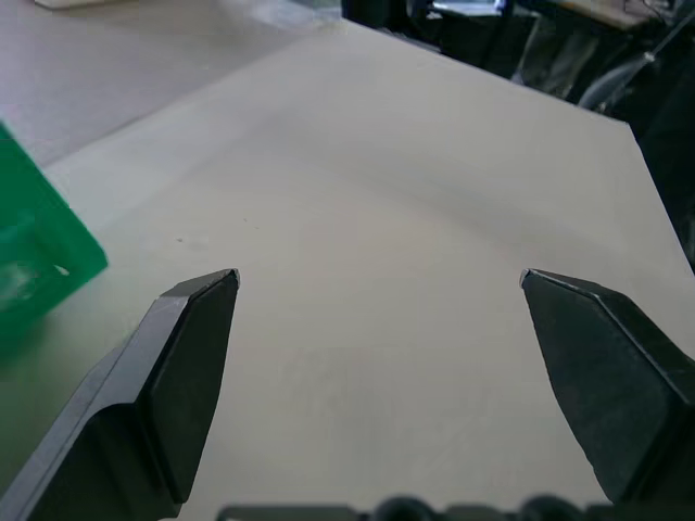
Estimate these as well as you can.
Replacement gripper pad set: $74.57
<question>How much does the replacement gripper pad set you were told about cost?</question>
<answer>$74.57</answer>
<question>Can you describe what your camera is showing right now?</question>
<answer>I see the two dark jaws of my gripper open over a mostly bare pale tabletop, with part of a green object at the left edge and dark clutter in the background.</answer>
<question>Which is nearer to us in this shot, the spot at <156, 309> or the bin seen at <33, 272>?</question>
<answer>The spot at <156, 309>.</answer>
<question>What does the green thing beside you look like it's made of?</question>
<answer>It looks like it's made of plastic.</answer>
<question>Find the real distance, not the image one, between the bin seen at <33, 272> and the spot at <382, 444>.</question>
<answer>The distance is about 5.2 inches.</answer>
